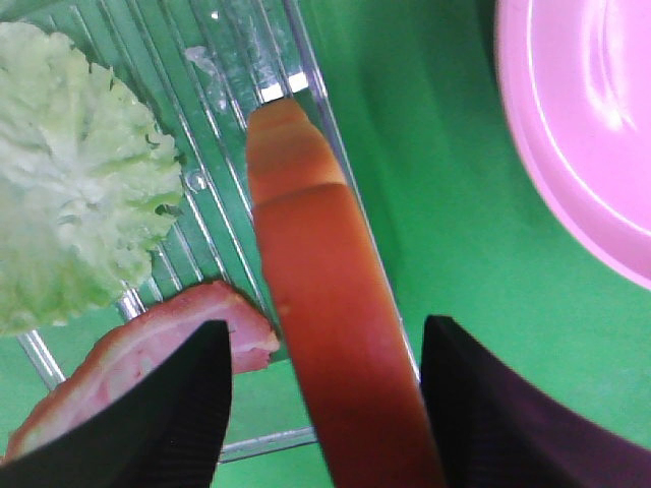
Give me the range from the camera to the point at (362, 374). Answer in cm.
8.0 cm.
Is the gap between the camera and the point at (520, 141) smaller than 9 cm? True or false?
False.
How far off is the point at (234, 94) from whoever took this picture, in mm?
197 mm.
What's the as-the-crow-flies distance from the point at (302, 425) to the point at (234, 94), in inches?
6.5 in.
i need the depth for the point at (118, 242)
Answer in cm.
21.7 cm.
